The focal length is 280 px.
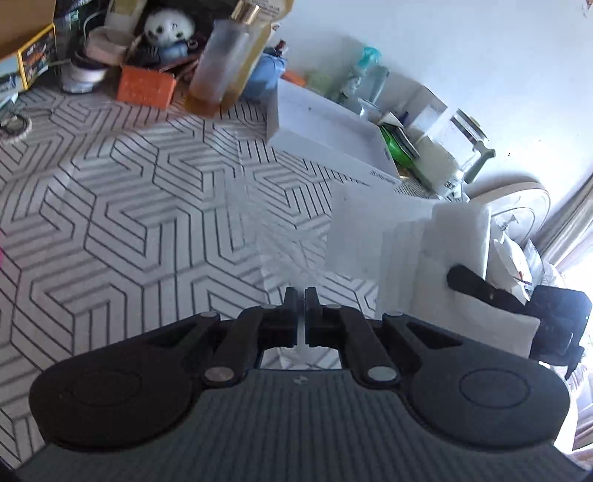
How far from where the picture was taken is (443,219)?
0.195 m

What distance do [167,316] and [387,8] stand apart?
2.311 ft

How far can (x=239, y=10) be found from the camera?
0.894 feet

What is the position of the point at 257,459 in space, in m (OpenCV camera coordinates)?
(-0.007, 0.041, 0.036)

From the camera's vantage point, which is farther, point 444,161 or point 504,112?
point 504,112

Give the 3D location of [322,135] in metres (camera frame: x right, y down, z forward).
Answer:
(0.045, -0.181, 0.516)

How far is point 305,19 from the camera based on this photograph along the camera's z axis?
1.537 ft

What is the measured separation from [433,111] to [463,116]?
0.290ft

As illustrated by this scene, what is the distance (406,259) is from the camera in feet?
0.664

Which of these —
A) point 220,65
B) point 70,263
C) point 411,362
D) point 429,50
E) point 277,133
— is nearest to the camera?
point 411,362

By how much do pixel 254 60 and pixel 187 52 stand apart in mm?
103

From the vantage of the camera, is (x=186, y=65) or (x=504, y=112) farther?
(x=504, y=112)

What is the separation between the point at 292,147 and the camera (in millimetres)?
421

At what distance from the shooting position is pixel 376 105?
68.0cm

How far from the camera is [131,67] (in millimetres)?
261

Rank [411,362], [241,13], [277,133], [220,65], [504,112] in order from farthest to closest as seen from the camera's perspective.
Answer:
[504,112], [277,133], [220,65], [241,13], [411,362]

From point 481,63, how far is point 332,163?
0.662 m

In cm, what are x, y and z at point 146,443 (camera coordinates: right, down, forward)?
(-2.9, 4.1, 3.5)

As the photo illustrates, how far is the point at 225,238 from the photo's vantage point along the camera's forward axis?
10.47 inches

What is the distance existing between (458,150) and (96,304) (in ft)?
2.659

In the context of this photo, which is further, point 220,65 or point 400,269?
point 220,65

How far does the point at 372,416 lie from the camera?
0.046 metres

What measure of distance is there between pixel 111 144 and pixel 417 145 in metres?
0.722
